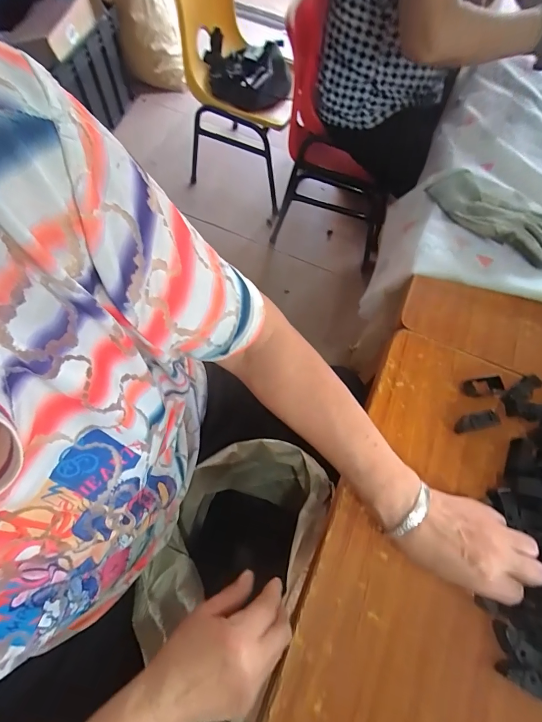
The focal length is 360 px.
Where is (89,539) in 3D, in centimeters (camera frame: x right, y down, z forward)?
(-13.2, 13.0, 25.9)

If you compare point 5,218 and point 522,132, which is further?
point 522,132

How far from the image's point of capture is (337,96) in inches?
32.32

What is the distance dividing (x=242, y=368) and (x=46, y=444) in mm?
185

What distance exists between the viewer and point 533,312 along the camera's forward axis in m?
0.511

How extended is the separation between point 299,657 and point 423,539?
166mm

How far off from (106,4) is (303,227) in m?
0.955

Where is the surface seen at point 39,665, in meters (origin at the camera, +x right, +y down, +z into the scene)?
(-0.283, 0.374, 0.439)

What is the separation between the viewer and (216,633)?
0.999 feet

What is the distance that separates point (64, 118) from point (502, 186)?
2.204ft

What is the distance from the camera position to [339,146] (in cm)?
88.9

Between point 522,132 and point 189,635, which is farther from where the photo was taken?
point 522,132

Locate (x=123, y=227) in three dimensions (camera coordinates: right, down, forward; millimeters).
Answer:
(-84, -76, 204)

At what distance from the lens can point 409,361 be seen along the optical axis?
474mm

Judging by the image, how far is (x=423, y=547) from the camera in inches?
12.88

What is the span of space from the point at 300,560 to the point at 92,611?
262 mm

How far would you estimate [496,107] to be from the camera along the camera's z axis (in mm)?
710

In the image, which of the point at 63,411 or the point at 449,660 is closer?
the point at 63,411

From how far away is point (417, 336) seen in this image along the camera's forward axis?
0.489 meters

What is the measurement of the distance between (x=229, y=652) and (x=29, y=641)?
0.147 metres

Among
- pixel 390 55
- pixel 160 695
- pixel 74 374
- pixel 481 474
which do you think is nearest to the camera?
pixel 74 374

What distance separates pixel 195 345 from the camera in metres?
0.290

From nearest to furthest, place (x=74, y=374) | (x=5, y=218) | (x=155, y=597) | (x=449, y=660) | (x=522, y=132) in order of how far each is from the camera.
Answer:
(x=5, y=218)
(x=74, y=374)
(x=449, y=660)
(x=155, y=597)
(x=522, y=132)
